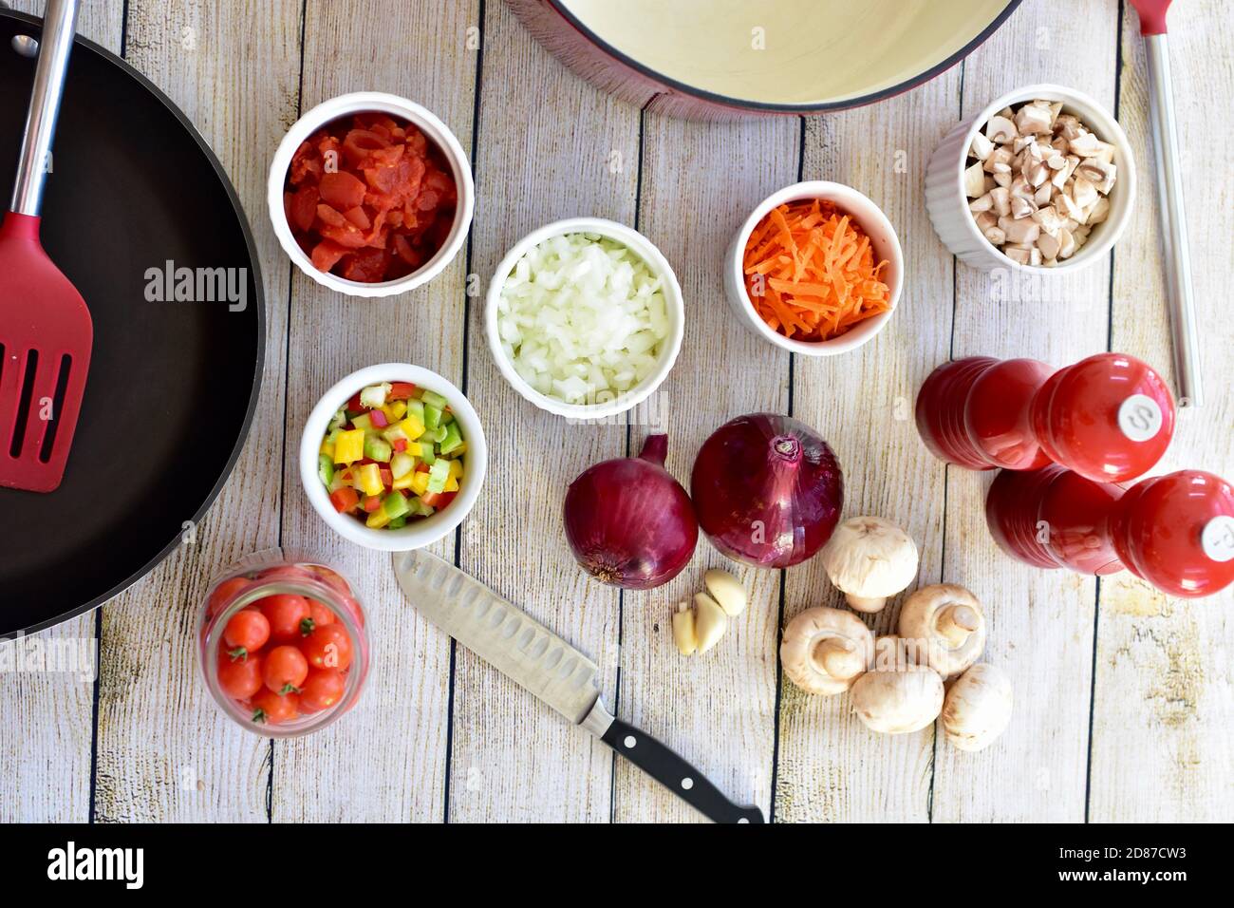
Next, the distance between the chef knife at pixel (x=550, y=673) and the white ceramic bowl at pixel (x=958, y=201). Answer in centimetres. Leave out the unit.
30.6
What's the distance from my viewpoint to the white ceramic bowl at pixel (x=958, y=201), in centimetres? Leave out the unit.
67.5
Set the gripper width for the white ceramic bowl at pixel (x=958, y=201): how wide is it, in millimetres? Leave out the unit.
89
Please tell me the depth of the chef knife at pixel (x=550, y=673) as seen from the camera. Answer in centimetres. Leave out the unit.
68.2
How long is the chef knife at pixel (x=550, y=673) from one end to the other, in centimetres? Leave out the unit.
22.4
